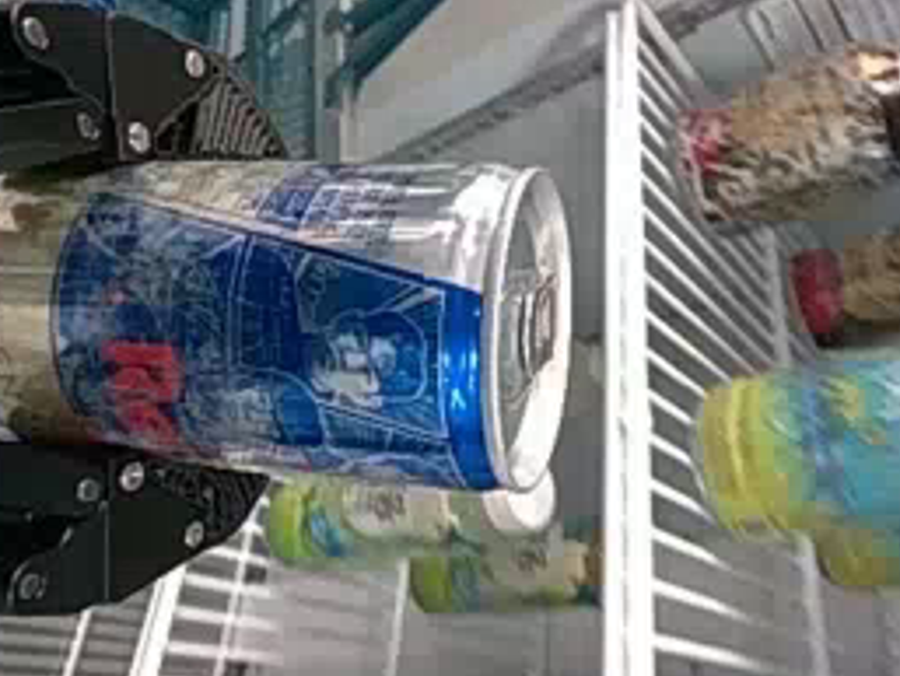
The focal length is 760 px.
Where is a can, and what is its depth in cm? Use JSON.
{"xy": [271, 316], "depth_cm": 11.5}
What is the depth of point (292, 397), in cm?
11.5
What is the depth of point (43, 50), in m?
0.113
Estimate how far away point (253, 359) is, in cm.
11.6
